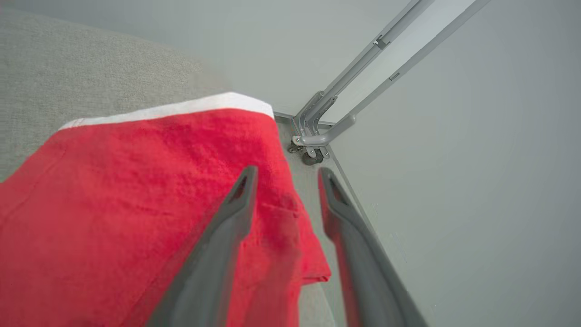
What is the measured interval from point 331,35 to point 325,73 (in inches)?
5.83

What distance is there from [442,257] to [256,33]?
0.80 metres

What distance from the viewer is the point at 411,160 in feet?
2.34

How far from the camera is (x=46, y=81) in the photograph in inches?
7.09

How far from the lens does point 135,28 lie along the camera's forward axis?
1.559ft

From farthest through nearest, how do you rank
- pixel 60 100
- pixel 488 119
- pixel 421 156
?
pixel 421 156
pixel 488 119
pixel 60 100

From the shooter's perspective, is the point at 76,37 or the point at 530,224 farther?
the point at 530,224

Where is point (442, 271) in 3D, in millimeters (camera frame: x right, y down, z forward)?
(428, 310, 605)

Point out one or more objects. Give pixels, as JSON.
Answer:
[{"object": "garment", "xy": [136, 204]}, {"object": "small caster", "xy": [313, 146]}]

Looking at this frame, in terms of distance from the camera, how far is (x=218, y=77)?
1.140 ft

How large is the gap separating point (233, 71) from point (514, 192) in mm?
803

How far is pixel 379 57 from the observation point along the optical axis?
33.59 inches

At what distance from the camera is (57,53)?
202 mm

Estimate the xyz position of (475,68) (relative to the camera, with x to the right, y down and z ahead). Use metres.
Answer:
(0.505, -0.249, 0.588)

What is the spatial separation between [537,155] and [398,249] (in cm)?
42.0

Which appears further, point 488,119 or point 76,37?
point 488,119

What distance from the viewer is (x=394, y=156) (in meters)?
0.75

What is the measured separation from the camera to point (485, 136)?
563mm
